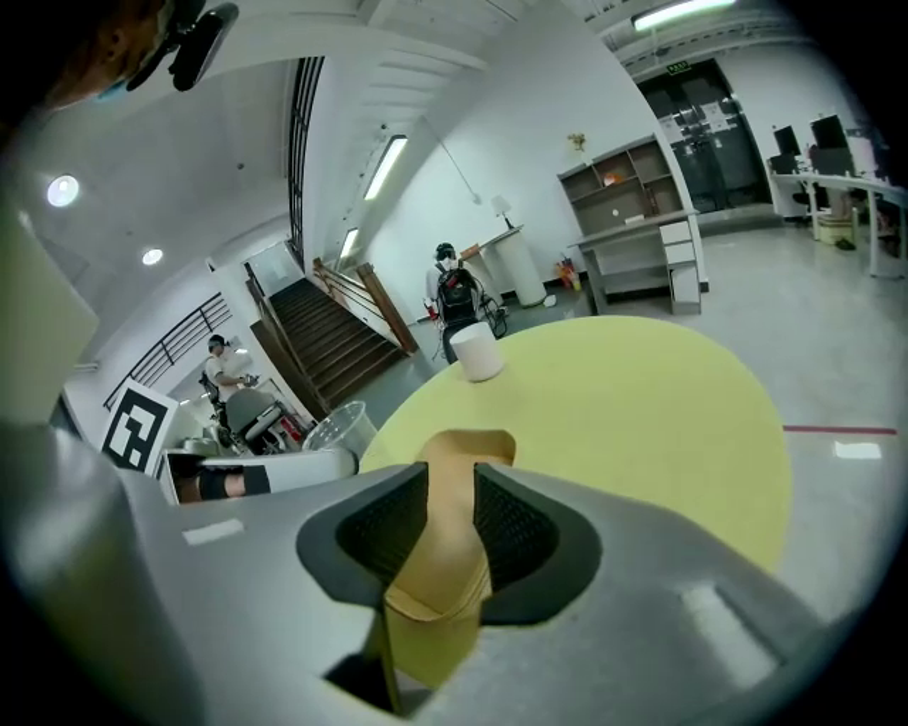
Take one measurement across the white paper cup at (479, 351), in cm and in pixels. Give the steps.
Physical size ≈ 7.5 cm
Endpoints: (459, 361), (497, 344)
Size in pixels = sqrt((497 - 459)^2 + (361 - 344)^2) = 42 px
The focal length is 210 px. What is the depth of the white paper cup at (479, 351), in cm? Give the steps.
Distance from the camera = focal length * physical size / size in pixels = 210 * 7.5 / 42 = 37.5 cm
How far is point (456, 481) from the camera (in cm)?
20.5
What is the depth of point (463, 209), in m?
2.304
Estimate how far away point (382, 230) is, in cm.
363.8
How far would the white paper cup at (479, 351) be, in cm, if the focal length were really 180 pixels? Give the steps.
Distance from the camera = focal length * physical size / size in pixels = 180 * 7.5 / 42 = 32.1 cm
